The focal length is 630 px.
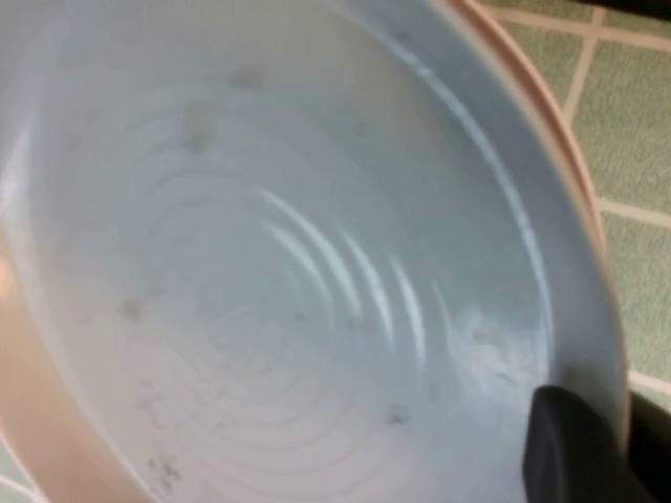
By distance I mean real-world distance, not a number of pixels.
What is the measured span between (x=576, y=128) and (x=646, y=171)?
0.022 m

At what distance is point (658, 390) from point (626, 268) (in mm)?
35

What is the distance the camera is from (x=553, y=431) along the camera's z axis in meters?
0.098

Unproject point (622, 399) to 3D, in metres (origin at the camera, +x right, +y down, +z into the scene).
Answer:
(0.049, 0.023, 0.106)

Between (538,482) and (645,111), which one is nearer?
(538,482)

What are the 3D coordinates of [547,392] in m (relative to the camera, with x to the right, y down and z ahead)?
(0.038, 0.023, 0.111)

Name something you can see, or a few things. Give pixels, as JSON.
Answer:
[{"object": "pale pink plate", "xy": [571, 147]}]

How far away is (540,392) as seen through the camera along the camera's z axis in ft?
0.368

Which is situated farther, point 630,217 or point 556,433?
point 630,217

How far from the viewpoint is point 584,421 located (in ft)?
0.323

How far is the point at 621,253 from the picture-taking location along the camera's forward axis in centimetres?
17.7

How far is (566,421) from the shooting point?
0.099 metres

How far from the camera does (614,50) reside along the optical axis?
17.3cm

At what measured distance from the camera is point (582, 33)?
0.575 ft

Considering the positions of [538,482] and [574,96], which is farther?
[574,96]

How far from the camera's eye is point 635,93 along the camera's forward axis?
6.78 inches

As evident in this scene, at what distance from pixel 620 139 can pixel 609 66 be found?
20 mm

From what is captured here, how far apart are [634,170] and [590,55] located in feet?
0.111
